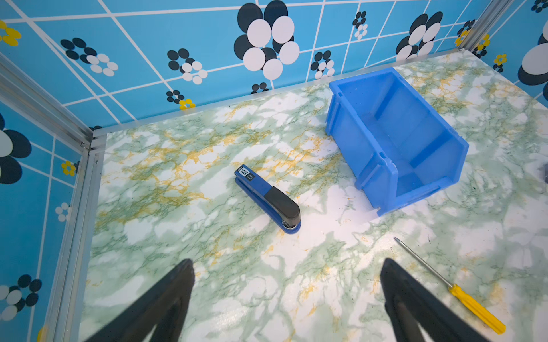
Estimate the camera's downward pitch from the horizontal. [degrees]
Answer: 62°
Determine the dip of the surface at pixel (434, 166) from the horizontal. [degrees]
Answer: 89°
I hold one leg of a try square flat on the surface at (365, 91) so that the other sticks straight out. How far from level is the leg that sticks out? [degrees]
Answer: 3°
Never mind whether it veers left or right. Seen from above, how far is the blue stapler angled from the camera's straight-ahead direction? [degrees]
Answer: 48°
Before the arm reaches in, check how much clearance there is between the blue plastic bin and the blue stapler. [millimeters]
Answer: 126 mm
